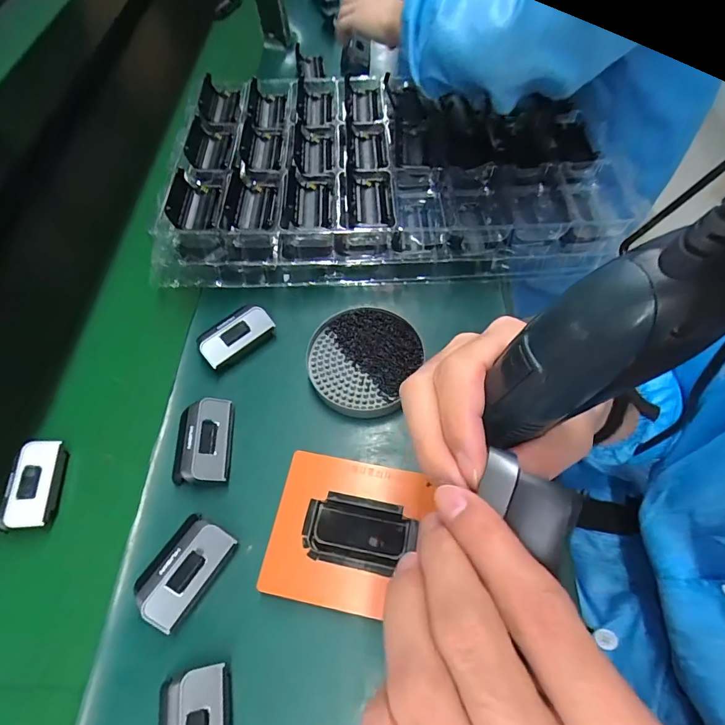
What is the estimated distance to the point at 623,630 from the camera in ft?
1.29

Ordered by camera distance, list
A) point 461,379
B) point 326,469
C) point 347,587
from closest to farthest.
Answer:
point 461,379, point 347,587, point 326,469

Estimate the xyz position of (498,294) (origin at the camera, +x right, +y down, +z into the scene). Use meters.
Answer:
(0.154, -0.077, 0.472)

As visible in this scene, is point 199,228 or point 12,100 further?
point 12,100

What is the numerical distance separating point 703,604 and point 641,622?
108 millimetres

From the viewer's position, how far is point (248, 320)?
0.42 metres

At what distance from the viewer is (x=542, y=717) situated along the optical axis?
102 millimetres

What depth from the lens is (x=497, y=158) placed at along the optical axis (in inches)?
20.82

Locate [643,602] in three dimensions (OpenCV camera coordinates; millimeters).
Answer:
(268, 229, 398)

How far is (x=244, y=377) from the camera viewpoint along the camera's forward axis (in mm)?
417

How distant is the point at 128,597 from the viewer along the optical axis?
0.32 m

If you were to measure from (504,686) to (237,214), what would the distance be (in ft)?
1.43

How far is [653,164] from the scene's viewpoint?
576 mm

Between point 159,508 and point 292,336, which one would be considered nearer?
point 159,508

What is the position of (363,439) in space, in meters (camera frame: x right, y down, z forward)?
(0.001, 0.071, 0.385)

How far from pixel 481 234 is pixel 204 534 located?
0.38 m

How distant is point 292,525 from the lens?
1.096 feet

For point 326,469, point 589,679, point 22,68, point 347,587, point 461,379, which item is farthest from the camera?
point 22,68

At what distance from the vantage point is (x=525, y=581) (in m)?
0.12

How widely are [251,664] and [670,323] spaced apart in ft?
1.14

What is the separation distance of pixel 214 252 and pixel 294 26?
0.61m

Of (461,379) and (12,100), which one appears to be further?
(12,100)

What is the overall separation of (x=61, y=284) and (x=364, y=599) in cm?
58.3
